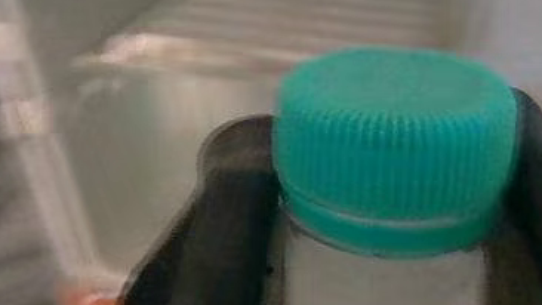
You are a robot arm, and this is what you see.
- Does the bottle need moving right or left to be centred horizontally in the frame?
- Left
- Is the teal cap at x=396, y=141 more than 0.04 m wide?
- No
